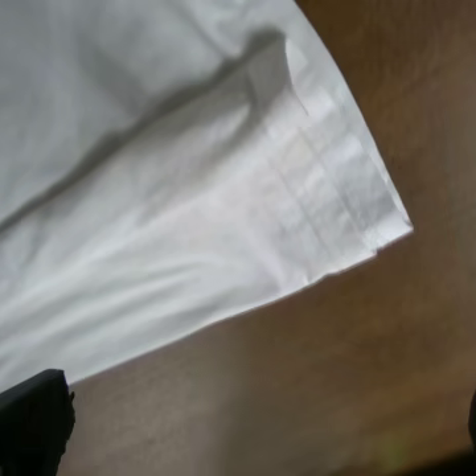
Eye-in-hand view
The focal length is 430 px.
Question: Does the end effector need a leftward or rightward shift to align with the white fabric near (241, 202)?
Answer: left

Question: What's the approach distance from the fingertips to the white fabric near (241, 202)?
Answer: 146 millimeters

